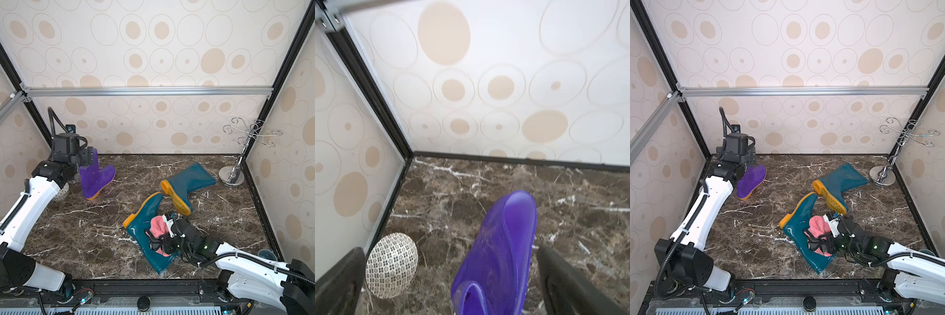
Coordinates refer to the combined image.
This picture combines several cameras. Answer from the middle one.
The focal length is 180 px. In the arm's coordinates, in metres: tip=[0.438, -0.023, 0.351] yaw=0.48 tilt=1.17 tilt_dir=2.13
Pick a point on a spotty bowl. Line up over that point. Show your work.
Spotty bowl: pixel (392, 265)
Where the gripper would land: (480, 297)
Offset right in the image ≈ -0.175 m
Offset up in the image ≈ 0.048 m
Image right, in the arm's axes = (cos(yaw), sin(yaw)) = (cos(0.48), sin(0.48)) = (0.887, 0.462)
Image up, in the arm's axes = (-sin(yaw), cos(yaw)) = (-0.462, 0.887)
Move = offset right × image right + offset up × image up = -0.175 × (0.887, 0.462) + 0.048 × (-0.462, 0.887) = (-0.177, -0.038) m
New position = tip + move = (0.438, -0.023) + (-0.177, -0.038) = (0.261, -0.061) m
Length of the move = √((-0.177)² + (-0.038)²) = 0.181 m
Lined up already (within 0.02 m)? 0.181 ≥ 0.02, so no
